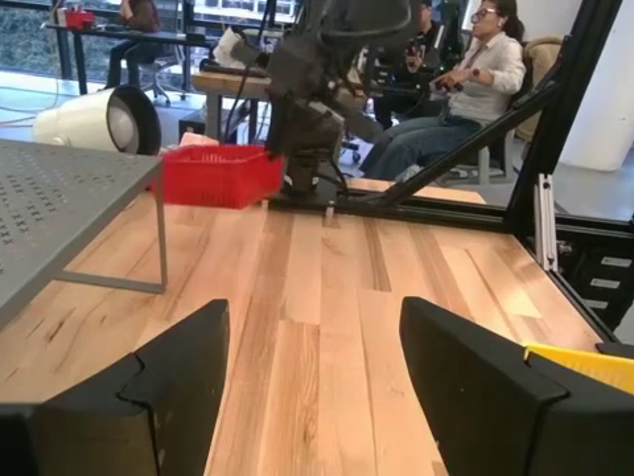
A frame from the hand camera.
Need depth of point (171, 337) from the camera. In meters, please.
0.078 meters.

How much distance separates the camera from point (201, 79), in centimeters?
190.0 centimeters.

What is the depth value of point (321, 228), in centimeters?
66.6 centimeters.

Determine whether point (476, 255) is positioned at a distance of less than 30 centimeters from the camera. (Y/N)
N.

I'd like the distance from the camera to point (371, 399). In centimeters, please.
37.6 centimeters.

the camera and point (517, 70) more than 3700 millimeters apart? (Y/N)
N.

